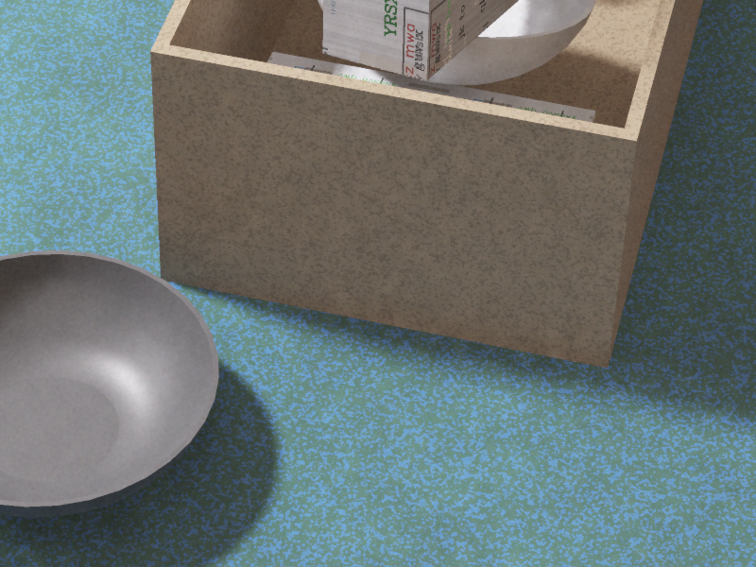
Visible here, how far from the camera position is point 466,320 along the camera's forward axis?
4.843 ft

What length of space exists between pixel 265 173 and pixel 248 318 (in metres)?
0.100

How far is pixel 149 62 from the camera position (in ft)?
5.409

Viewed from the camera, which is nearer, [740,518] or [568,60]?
[740,518]

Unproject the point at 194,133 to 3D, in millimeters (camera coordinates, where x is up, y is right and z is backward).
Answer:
(81, -99, -1428)

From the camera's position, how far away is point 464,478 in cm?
141.5

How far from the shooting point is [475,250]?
4.714ft

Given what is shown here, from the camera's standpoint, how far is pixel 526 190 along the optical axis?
1397 mm

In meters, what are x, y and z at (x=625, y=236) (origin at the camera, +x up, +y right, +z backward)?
(0.025, 0.131, -1.407)

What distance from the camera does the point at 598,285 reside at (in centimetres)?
143.2

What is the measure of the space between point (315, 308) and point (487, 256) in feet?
0.383

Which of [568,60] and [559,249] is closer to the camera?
[559,249]

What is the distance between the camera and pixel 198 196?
1460 mm

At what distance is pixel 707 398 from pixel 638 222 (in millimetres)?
109

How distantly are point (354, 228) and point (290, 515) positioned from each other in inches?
6.49

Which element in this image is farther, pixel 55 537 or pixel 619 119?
pixel 619 119

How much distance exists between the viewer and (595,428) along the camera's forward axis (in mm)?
1442

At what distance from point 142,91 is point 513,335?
30.7 centimetres

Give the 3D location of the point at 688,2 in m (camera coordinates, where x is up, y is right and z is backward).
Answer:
(0.165, 0.182, -1.557)

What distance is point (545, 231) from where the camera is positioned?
141.4 cm

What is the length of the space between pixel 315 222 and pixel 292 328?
7.1 centimetres
